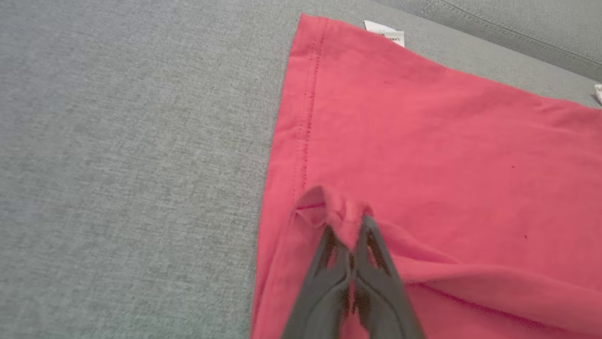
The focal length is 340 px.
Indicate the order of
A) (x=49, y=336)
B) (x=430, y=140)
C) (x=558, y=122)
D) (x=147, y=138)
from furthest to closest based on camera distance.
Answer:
(x=558, y=122) → (x=430, y=140) → (x=147, y=138) → (x=49, y=336)

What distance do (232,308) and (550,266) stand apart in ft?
0.473

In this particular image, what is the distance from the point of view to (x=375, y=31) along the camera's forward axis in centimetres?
25.0

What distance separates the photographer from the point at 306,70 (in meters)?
0.196

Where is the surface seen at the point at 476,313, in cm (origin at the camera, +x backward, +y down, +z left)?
(-12.6, 5.9, -7.2)

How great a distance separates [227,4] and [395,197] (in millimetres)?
169

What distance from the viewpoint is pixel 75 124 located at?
0.507 feet

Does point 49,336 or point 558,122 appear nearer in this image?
point 49,336

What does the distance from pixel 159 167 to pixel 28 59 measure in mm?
88

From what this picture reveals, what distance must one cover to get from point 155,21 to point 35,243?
13.7 cm

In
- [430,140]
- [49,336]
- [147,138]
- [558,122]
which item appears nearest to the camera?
[49,336]

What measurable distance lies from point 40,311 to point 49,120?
81mm

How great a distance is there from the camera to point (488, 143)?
18.7cm

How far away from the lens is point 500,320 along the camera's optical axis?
125 mm

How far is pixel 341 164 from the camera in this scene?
0.160 metres

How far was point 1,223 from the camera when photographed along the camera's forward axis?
126mm

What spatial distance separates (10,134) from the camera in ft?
0.484

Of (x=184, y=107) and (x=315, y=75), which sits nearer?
(x=184, y=107)

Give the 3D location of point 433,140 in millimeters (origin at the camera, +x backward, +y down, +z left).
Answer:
(-180, -16, -73)

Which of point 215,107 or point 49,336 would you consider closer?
point 49,336

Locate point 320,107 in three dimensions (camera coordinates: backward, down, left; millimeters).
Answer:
(-180, -32, -11)

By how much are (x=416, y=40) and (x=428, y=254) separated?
18.8 centimetres

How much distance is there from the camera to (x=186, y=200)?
140 millimetres
